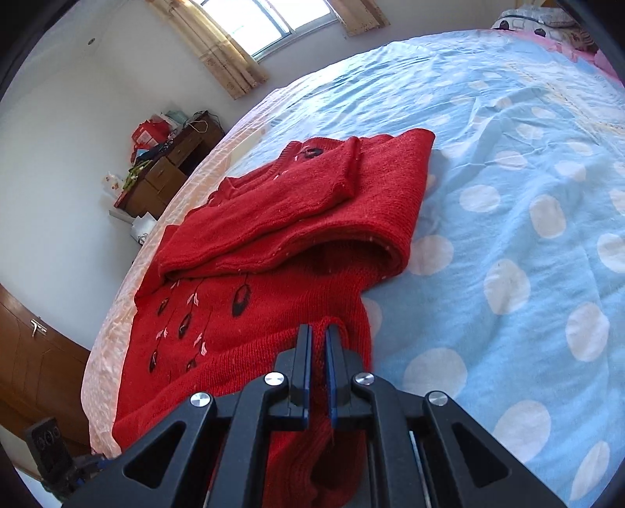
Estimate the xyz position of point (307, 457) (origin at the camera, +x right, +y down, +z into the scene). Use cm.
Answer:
(-0.3, 8.5, 8.4)

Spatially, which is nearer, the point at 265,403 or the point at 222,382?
the point at 265,403

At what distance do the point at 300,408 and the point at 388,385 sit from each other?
30 mm

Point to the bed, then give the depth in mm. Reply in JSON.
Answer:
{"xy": [508, 203], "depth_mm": 113}

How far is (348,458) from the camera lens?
8.3 centimetres

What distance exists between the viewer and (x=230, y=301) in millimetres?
192

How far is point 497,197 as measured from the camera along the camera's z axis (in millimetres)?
120

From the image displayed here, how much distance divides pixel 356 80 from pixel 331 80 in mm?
178

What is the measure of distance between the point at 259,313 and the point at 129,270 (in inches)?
20.09

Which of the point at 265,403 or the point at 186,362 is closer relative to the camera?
the point at 265,403

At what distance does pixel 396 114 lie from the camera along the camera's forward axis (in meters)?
0.249

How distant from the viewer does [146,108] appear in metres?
1.725

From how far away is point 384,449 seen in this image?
0.154ft

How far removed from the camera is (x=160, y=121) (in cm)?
169.7

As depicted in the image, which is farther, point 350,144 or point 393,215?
point 350,144

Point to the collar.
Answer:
(312, 152)

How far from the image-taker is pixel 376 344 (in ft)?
0.378

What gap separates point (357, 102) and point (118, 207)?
2.172 metres

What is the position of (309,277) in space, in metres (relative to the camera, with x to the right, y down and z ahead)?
(-0.003, 0.005, 0.154)
